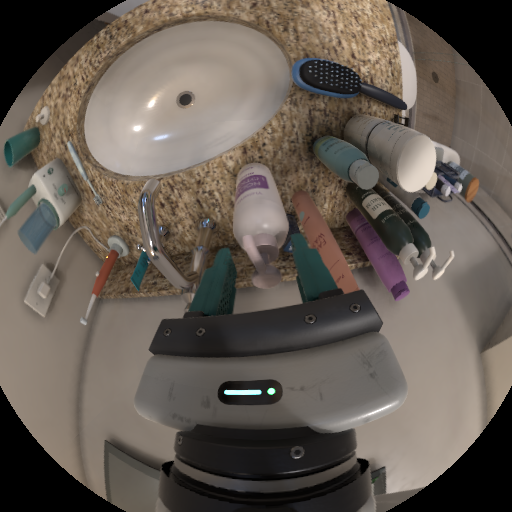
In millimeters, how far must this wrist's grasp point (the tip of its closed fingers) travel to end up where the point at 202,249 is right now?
177

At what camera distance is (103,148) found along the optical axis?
232 millimetres

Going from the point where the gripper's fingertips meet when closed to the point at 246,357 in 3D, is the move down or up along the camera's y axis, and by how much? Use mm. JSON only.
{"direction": "down", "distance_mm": 35}

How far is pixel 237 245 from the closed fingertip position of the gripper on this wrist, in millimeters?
251

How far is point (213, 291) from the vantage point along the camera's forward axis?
0.332 feet

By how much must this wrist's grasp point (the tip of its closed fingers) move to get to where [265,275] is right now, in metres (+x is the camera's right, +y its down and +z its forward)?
(0.002, 0.017, -0.017)

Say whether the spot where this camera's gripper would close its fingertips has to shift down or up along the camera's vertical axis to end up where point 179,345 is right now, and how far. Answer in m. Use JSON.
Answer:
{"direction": "down", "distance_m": 0.037}

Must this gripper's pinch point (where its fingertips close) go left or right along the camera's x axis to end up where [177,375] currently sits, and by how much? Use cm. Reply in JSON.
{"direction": "left", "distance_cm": 3.3}

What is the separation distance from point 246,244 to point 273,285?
52mm

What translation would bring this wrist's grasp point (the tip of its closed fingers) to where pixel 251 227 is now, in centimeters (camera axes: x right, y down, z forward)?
(-1.0, -2.6, 1.0)

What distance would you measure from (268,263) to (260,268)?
0.075 ft

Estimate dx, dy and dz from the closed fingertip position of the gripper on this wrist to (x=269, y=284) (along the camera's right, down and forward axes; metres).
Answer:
(0.006, 0.026, -0.006)

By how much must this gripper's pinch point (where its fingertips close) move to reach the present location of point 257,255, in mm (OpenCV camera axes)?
(-5, 1, -32)

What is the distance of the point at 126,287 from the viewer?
374 mm

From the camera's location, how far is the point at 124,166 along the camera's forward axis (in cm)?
27.6

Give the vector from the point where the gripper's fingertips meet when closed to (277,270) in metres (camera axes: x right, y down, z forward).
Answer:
(0.012, 0.013, -0.014)

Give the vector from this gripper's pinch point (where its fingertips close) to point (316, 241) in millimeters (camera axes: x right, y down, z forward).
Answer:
(80, -19, 79)

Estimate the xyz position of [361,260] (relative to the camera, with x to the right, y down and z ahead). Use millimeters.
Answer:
(216, 9, 309)

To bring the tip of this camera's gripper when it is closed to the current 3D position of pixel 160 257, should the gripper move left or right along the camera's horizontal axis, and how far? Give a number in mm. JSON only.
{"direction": "left", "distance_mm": 113}

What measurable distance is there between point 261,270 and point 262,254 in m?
0.03
